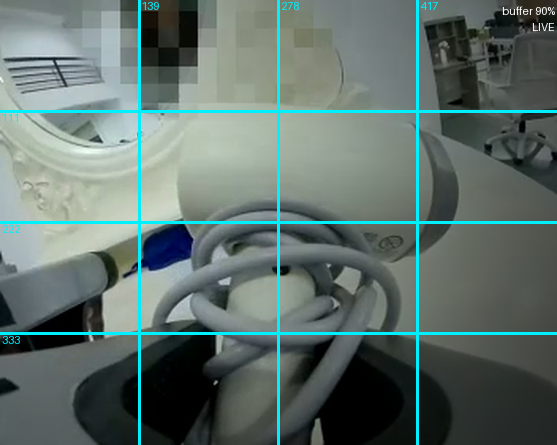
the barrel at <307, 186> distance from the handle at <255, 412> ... 0.088 metres
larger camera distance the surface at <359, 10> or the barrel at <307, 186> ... The surface at <359, 10>
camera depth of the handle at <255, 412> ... 0.074 metres
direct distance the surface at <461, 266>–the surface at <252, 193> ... 0.211 metres
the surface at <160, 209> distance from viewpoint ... 0.300 metres
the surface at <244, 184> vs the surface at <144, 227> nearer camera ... The surface at <244, 184>
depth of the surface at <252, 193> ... 0.095 metres
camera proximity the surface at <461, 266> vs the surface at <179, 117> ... The surface at <461, 266>
